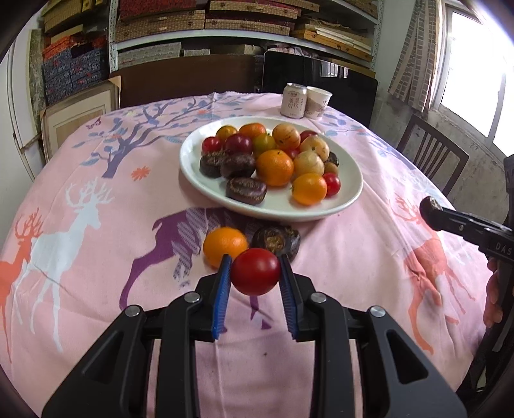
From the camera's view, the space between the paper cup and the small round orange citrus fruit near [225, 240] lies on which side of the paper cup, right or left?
left
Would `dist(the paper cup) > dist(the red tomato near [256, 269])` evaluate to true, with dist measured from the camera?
yes
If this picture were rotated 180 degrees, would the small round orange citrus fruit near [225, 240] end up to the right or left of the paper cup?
right
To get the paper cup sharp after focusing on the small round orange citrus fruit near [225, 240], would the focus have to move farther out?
yes
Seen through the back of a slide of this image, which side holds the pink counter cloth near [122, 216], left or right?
right
